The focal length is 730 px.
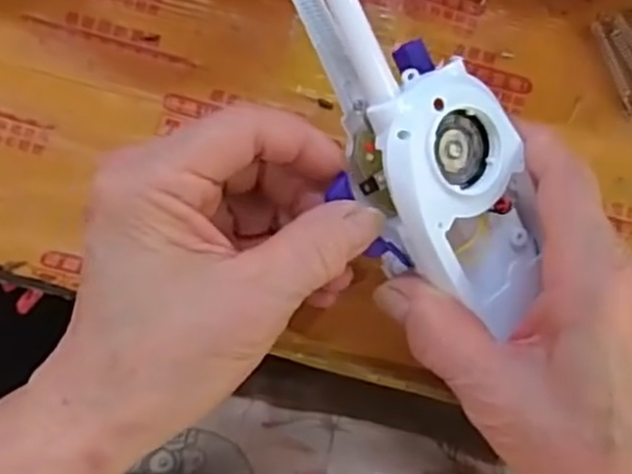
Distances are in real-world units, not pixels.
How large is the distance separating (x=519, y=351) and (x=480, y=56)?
149 millimetres

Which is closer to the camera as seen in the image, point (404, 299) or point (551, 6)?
point (404, 299)

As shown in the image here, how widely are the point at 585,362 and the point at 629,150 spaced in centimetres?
13.4

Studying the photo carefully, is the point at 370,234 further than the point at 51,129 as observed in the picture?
No

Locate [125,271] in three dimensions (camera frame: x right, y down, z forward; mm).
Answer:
(-55, 9, 220)

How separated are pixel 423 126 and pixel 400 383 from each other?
113 mm

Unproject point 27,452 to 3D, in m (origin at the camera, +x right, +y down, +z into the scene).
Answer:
(-0.083, 0.062, 0.227)

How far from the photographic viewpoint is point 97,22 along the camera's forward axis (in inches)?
13.01

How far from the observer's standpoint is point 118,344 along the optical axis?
0.219 m

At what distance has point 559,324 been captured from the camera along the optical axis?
23.1 centimetres

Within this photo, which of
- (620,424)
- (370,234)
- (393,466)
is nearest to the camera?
(620,424)

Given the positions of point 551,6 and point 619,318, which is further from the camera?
point 551,6

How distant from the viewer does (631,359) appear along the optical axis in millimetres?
223

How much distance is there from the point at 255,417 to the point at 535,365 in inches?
5.41

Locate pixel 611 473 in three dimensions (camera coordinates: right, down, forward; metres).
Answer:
(0.091, 0.072, 0.222)

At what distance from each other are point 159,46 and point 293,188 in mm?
113

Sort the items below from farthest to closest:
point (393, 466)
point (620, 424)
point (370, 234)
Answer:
point (393, 466) > point (370, 234) > point (620, 424)

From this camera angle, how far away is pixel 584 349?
226 millimetres

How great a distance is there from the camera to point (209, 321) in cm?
21.7

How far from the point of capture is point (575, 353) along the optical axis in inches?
8.93

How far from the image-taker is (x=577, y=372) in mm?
226

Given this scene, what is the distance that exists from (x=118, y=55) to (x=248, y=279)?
0.518 feet

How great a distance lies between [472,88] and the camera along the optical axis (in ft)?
0.827
